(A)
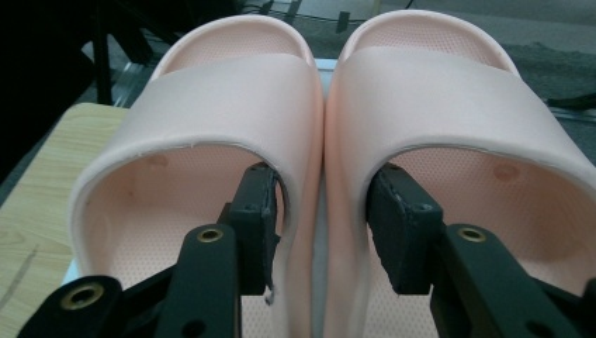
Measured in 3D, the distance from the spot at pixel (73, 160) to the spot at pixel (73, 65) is 1.064 m.
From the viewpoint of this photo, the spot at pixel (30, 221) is 0.360 m away.
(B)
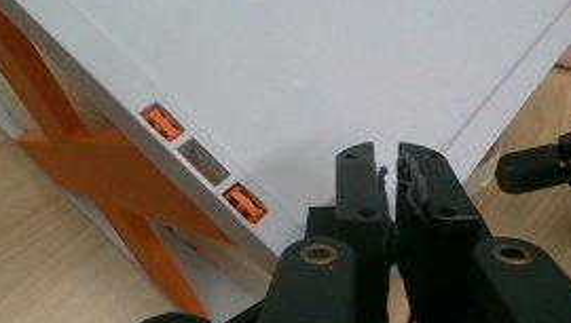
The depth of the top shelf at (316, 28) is 0.133 m.
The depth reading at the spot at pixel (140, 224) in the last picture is 0.196 m.
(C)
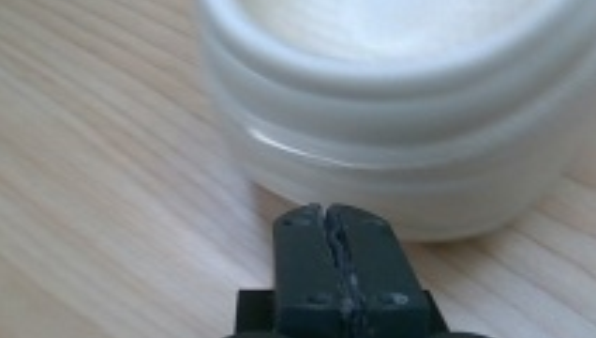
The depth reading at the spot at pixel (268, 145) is 0.115 m.
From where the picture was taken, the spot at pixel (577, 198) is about 0.150 m away.
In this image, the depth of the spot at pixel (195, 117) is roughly 0.179 m.
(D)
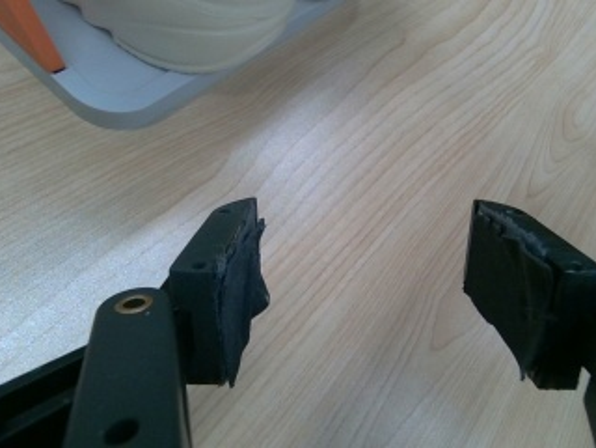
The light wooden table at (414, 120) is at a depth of 0.237 m.
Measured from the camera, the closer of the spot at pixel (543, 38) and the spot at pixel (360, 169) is the spot at pixel (360, 169).
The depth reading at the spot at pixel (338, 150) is 0.210 m.
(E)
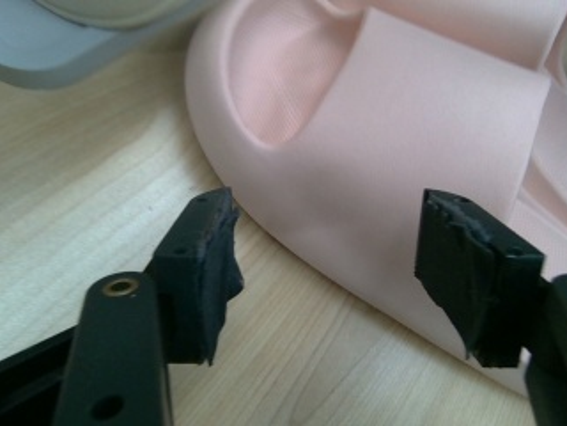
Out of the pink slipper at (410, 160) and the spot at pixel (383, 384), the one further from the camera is the spot at pixel (383, 384).
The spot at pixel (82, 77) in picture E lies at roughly 0.164 m from the camera.
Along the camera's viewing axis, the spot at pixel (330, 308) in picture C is 0.076 m out.
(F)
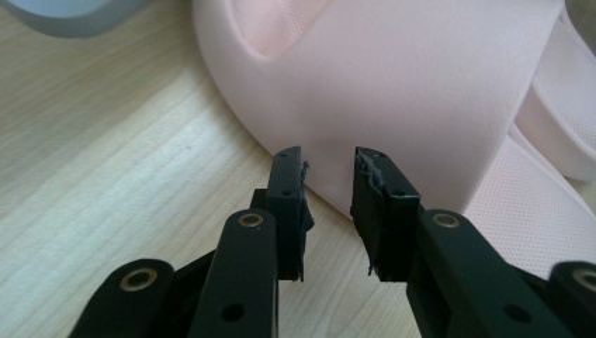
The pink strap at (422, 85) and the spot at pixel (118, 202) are 0.115 m apart.
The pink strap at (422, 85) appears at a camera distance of 0.082 m.
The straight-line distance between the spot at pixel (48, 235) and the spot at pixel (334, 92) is 0.112 m.
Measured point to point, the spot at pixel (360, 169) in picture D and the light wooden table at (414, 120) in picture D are 0.056 m apart.
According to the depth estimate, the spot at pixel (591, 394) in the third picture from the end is 0.069 m from the camera.
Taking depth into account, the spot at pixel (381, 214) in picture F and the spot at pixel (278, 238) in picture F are 0.027 m apart.
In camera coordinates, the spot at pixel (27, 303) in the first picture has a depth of 0.318 m.
